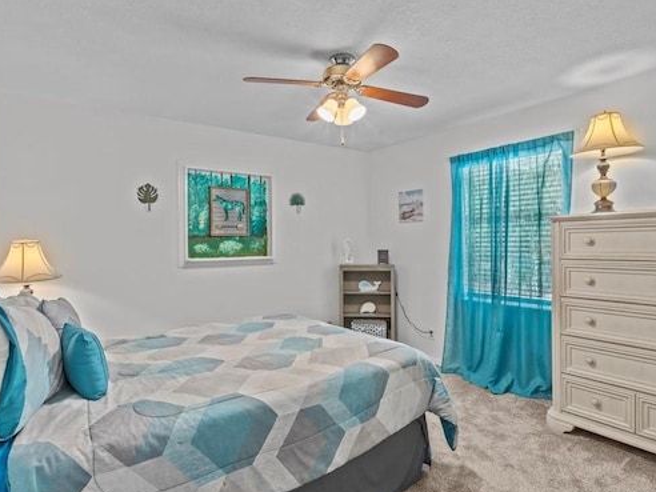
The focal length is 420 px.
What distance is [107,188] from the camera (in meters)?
3.51

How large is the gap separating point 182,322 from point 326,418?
7.90 ft

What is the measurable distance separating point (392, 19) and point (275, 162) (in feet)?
8.34

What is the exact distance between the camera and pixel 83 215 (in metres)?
3.40

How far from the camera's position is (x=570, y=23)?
7.09 feet

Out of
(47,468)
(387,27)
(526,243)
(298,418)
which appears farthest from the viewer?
(526,243)

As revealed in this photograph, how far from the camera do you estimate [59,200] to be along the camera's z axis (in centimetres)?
330

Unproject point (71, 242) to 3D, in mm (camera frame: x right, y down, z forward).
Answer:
(-2053, -32, 3353)

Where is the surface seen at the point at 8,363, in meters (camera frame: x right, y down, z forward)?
(-1.04, 0.38, 1.37)

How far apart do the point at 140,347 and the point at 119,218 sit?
1487mm

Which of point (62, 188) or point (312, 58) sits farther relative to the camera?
point (62, 188)

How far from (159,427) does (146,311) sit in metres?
2.38

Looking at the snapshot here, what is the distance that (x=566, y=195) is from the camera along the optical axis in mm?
3328

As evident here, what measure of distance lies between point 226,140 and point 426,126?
1.98 m

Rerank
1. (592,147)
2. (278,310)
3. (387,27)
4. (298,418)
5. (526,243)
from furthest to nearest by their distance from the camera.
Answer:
(278,310) > (526,243) > (592,147) > (387,27) > (298,418)

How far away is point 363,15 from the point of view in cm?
205

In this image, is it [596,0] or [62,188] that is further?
[62,188]

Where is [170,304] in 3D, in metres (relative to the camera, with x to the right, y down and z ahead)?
(-1.43, 0.53, 3.81)

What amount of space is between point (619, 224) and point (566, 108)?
3.84 ft

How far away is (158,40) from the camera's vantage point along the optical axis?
2.32m

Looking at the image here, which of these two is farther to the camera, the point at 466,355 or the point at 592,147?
the point at 466,355

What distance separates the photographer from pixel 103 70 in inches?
106

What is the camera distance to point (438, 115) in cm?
375
